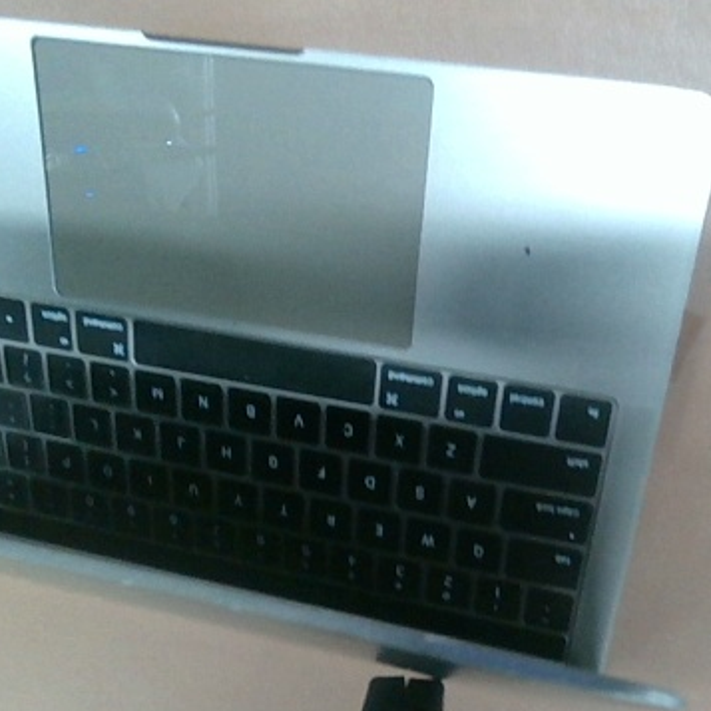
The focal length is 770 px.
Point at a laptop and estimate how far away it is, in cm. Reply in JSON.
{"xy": [285, 335], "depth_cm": 26.4}
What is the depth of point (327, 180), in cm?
24.2
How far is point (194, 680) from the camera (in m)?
0.340
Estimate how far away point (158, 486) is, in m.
0.298
